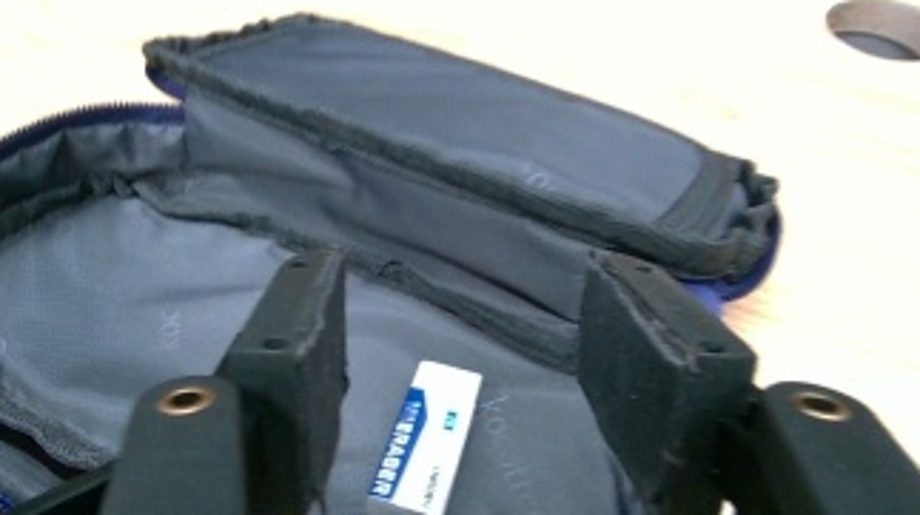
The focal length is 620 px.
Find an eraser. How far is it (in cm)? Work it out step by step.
Location: (425, 442)
Edges: (387, 437), (461, 458)
Apparent size = sqrt((461 - 387)**2 + (458 - 437)**2) = 77 px
True size ~ 1.9 cm
Distance from the camera = focal length * true size / apparent size = 620 * 1.9 / 77 = 15.3 cm
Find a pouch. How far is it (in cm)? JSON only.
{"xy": [49, 285], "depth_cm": 19.4}
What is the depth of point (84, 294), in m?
0.19
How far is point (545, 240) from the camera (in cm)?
16.2
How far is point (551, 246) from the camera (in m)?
0.16
